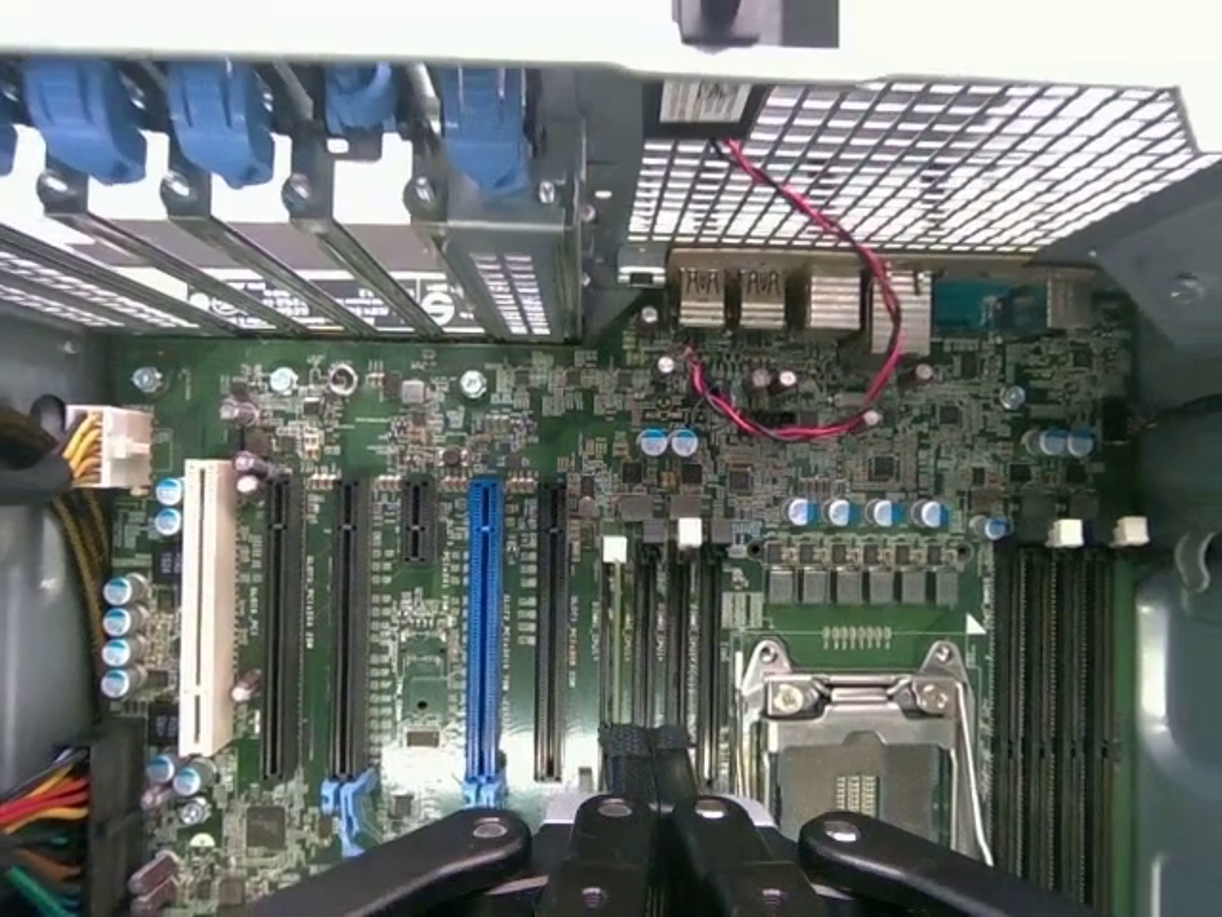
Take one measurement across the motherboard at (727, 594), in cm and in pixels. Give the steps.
True span ≈ 30.9 cm
Endpoints: (135, 601), (1116, 591)
Span in pixels = sqrt((1116 - 135)^2 + (601 - 591)^2) = 981 px
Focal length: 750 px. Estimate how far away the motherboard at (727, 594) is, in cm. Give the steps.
Depth = focal length * true span / span in pixels = 750 * 30.9 / 981 = 23.6 cm
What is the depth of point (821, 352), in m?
0.240
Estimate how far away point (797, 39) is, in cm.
8.8
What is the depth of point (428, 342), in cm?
23.6
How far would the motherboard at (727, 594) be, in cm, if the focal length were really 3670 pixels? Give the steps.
Depth = focal length * true span / span in pixels = 3670 * 30.9 / 981 = 115.6 cm
